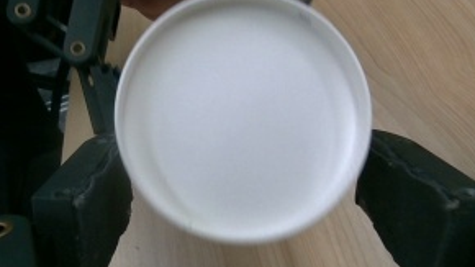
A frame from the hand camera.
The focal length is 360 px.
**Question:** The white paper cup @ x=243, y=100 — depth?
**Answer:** Maybe 8.4 cm.

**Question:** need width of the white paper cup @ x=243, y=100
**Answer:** The white paper cup @ x=243, y=100: about 5.4 cm.

